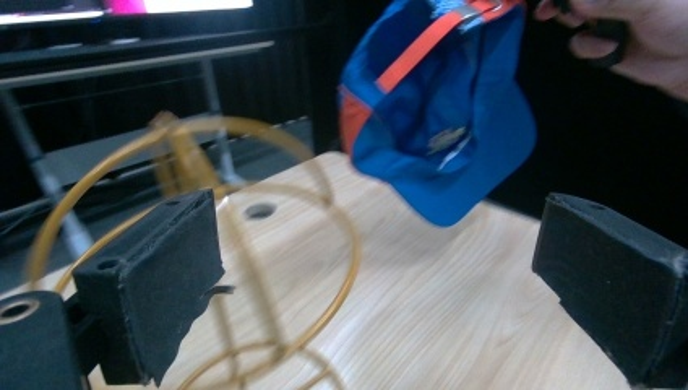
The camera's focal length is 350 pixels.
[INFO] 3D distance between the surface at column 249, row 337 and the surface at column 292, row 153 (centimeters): 199.1
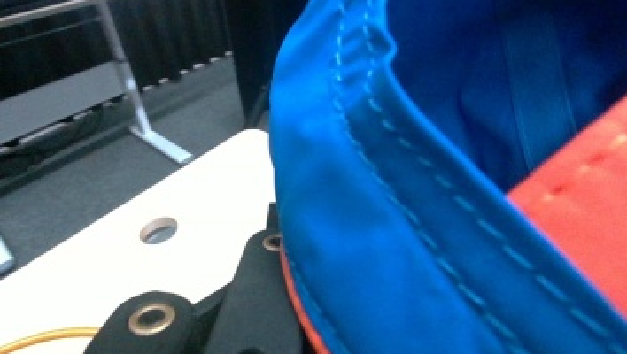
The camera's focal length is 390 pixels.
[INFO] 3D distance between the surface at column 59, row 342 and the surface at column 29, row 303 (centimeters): 7.3
